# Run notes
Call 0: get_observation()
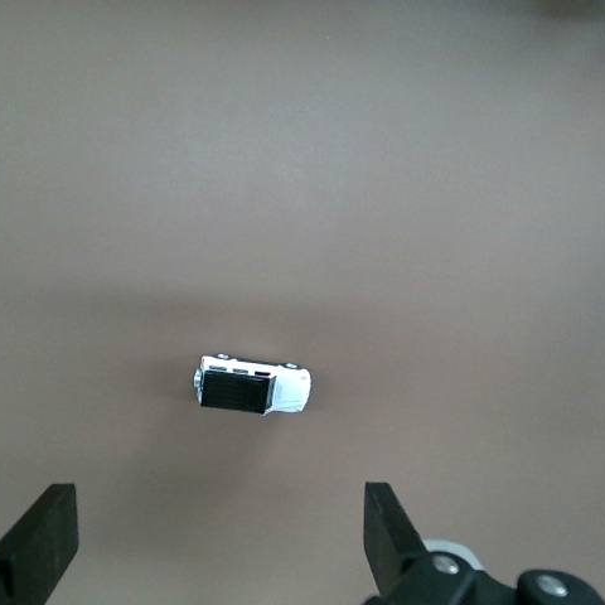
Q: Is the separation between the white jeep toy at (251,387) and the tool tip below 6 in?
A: No.
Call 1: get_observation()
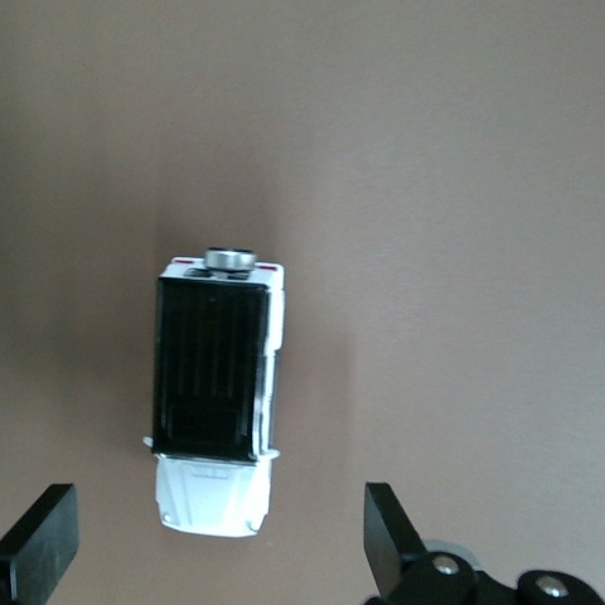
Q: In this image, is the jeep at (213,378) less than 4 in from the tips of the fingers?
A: Yes.
